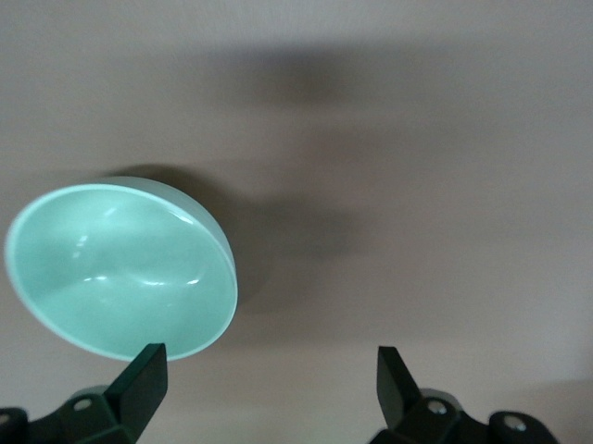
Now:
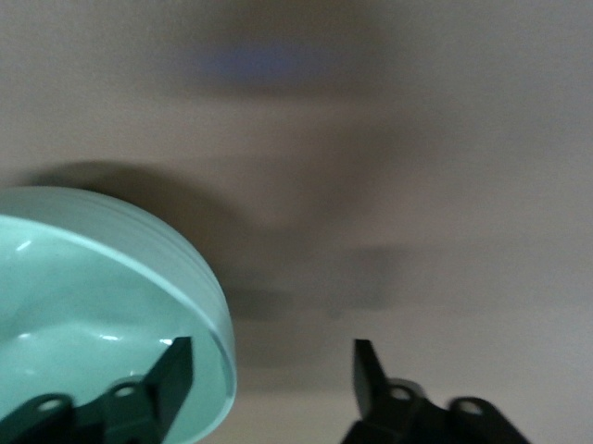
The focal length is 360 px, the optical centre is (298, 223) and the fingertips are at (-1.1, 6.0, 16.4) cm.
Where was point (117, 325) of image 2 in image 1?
[158, 274]
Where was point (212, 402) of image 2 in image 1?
[219, 317]
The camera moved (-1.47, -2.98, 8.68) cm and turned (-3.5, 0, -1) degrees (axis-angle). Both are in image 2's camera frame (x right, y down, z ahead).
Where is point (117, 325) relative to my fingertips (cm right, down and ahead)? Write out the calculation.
Same point in image 1: (158, 274)
Lens distortion: small
Without the rotation = (158, 274) rotated by (3.5, 0, 1) degrees = (158, 249)
Parallax in y = 249 − 325 = -76 px
Pixels from centre = 249 − 223 = 26 px
Depth = (focal length × move down − pixels from centre × move ahead) ÷ parallax = (360 × (-2.98) − 26 × 8.68) ÷ (-76) = (-1072.8 − 225.68) ÷ (-76) = -1298.48 ÷ (-76) = 17.1 cm
Right of the camera = (x − centre x) × depth ÷ focal length = (117 − 298) × 17.1 ÷ 360 = -8.6 cm
Down from the camera = (y − centre y) × depth ÷ focal length = (325 − 223) × 17.1 ÷ 360 = 4.8 cm
From the fingertips = (right, down, depth) − fingertips = (-8.6, 4.8, 17.1) − (-1.1, 6.0, 16.4) = (-7.5, -1.2, 0.7) cm
Between the fingers? no
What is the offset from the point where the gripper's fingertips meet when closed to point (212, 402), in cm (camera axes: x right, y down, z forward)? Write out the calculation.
Same point in image 1: (219, 317)
Lens distortion: small
Without the rotation = (219, 317) rotated by (3.5, 0, 1) degrees = (219, 292)
Parallax in y = 292 − 402 = -110 px
Pixels from centre = 292 − 223 = 69 px
Depth = (focal length × move down − pixels from centre × move ahead) ÷ parallax = (360 × (-2.98) − 69 × 8.68) ÷ (-110) = (-1072.8 − 598.92) ÷ (-110) = -1671.72 ÷ (-110) = 15.2 cm
Right of the camera ≈ -3.7 cm
Down from the camera ≈ 7.7 cm
From the fingertips = (right, down, depth) − fingertips = (-3.7, 7.7, 15.2) − (-1.1, 6.0, 16.4) = (-2.6, 1.7, -1.2) cm
Between the fingers? maybe
